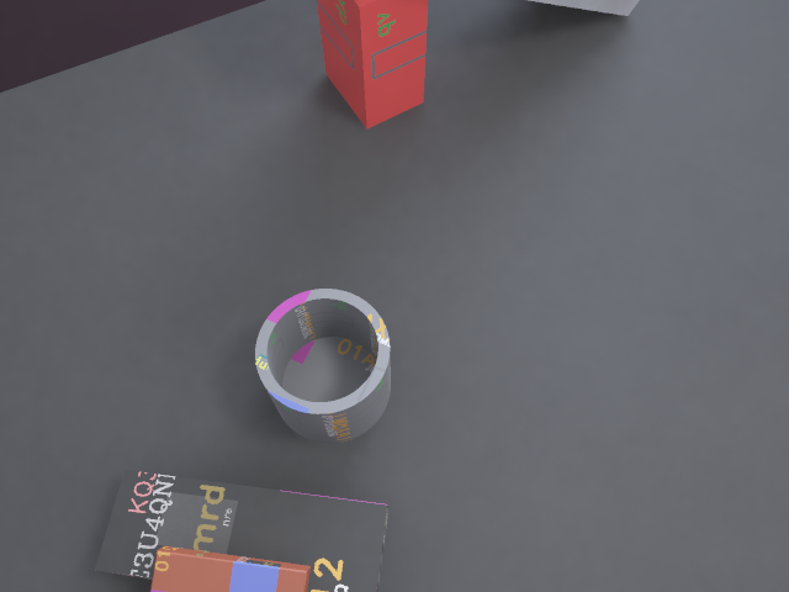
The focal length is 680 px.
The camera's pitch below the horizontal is 64 degrees.
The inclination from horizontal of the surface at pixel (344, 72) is 90 degrees.
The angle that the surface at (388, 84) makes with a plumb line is 0 degrees.
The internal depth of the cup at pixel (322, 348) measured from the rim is 1.5 in.
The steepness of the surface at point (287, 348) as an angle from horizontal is 90 degrees.
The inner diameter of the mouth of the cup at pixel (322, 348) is 1.7 in.
